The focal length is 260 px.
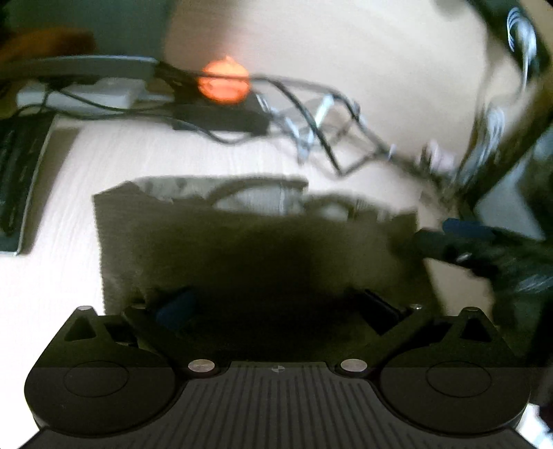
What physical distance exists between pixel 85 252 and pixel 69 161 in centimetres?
10.2

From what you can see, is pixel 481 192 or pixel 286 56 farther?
pixel 481 192

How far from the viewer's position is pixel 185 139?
0.243 metres

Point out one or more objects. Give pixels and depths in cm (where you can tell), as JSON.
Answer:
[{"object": "olive knit garment", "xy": [241, 241]}, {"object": "pale bench", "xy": [62, 276], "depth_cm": 12.9}]

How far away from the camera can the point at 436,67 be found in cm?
24.9

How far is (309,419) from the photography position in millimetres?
43

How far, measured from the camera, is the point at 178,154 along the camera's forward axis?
229 millimetres

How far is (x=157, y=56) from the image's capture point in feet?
0.449

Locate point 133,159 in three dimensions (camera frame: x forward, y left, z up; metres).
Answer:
(0.206, 0.132, 0.064)

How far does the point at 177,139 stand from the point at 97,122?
98 millimetres

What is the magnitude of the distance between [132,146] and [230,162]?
10.0 cm

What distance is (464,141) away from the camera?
0.346 metres

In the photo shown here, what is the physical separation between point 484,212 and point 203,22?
499 mm

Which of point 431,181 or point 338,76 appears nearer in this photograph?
point 338,76

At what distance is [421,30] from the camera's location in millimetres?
209

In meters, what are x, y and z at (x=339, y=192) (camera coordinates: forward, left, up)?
(0.286, -0.071, 0.040)

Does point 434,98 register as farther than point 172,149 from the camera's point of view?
Yes

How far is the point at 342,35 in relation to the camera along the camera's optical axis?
23.1 centimetres
